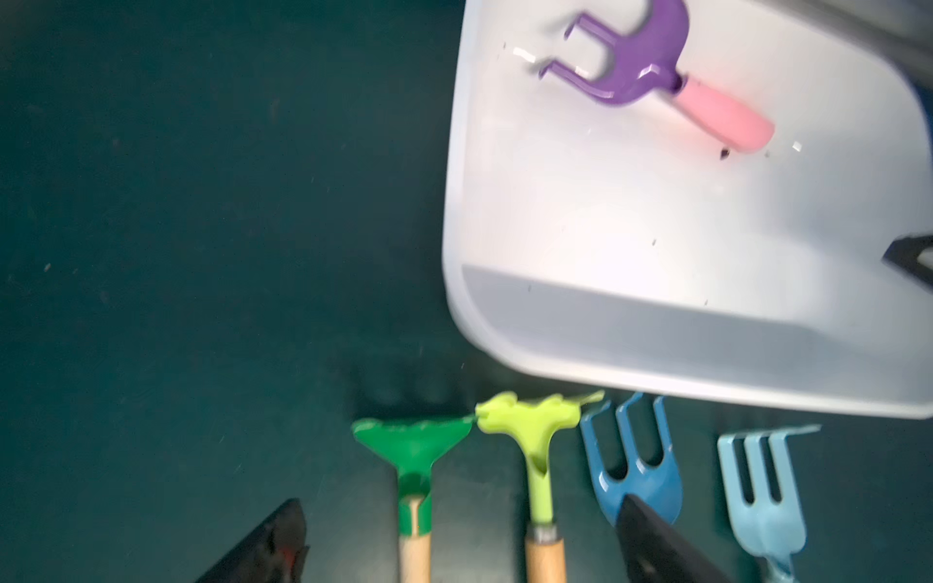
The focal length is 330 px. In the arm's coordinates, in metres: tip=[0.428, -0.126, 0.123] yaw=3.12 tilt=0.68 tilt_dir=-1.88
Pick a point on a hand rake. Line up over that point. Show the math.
Hand rake: pixel (656, 76)
Spot straight below the gripper: (423, 426)
Offset right in the picture ≈ 0.161 m
Offset up in the picture ≈ 0.228 m
Picture right, in the arm's axes = (cos(yaw), sin(yaw)) = (cos(3.12), sin(3.12)) = (-1.000, 0.022)
Picture up, in the arm's axes = (-sin(yaw), cos(yaw)) = (-0.022, -1.000)
Move = offset right · picture right + offset up · picture up = 0.161 · (-1.000, 0.022) + 0.228 · (-0.022, -1.000) = (-0.166, -0.224) m
Goal = tip + move = (0.428, -0.126) + (-0.166, -0.224) = (0.262, -0.350) m
Distance to move = √((-0.166)² + (-0.224)²) = 0.279 m
Lined up before moving (within 0.02 m)? 0.279 ≥ 0.02, so no
